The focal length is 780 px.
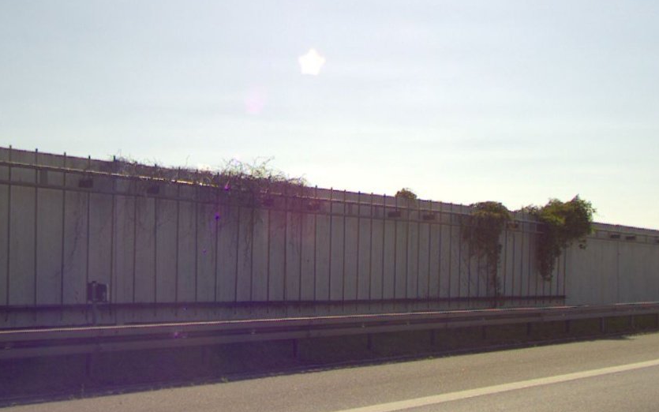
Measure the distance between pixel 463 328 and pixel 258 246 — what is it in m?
6.61

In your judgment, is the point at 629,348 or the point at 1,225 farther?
the point at 629,348

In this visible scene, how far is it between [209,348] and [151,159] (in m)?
3.16

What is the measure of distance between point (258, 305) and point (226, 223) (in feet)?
5.24

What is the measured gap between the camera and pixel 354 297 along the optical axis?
16571 mm

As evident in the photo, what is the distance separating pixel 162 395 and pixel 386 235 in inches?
363

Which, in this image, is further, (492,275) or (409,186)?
(492,275)

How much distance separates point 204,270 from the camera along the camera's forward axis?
44.1 ft

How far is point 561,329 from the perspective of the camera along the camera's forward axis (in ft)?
67.0

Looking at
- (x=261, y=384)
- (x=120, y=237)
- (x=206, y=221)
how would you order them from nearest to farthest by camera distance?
(x=261, y=384) < (x=120, y=237) < (x=206, y=221)

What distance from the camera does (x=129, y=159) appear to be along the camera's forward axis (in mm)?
12336

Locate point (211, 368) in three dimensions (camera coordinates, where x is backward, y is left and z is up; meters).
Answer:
(-10.96, 1.68, -2.23)

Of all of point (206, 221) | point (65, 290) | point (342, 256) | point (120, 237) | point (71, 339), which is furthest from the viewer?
point (342, 256)

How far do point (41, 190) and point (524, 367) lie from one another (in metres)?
8.05

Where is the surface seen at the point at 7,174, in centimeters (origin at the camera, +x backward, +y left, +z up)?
(-1063, 456, 47)

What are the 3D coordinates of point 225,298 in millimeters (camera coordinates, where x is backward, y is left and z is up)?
(-13773, 1852, -1585)

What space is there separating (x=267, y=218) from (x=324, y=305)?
7.54 feet

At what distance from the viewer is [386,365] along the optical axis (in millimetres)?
12765

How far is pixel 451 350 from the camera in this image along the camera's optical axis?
15.6 m

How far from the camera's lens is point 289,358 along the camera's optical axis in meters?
12.4

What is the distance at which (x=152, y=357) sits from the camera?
36.5 ft

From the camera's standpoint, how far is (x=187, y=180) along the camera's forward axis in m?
13.0

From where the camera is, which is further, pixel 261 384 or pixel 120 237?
pixel 120 237
